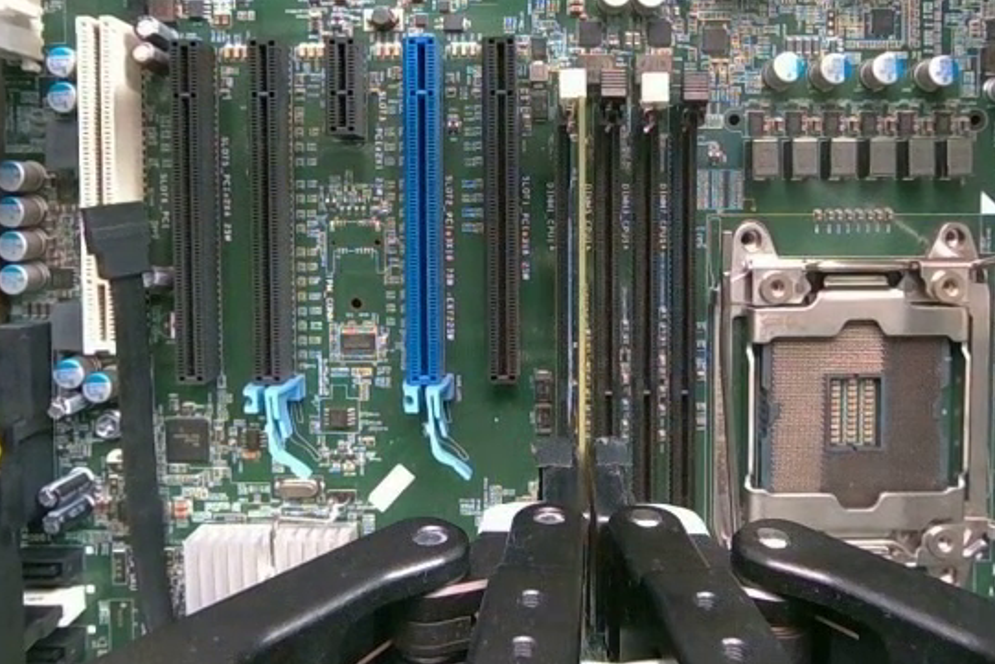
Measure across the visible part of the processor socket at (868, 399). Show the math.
Actual size ≈ 7.7 cm
Edges: (716, 398), (990, 401)
Size in the image = √((990 − 716)² + (401 − 398)²) = 274 px
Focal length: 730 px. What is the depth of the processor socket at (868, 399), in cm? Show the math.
Depth = focal length × actual size / size in the image = 730 × 7.7 / 274 = 20.5 cm
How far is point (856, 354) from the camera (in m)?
0.198
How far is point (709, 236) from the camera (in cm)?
20.0
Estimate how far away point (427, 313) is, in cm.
19.5
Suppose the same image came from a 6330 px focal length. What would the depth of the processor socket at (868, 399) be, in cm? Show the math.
Depth = focal length × actual size / size in the image = 6330 × 7.7 / 274 = 177.9 cm
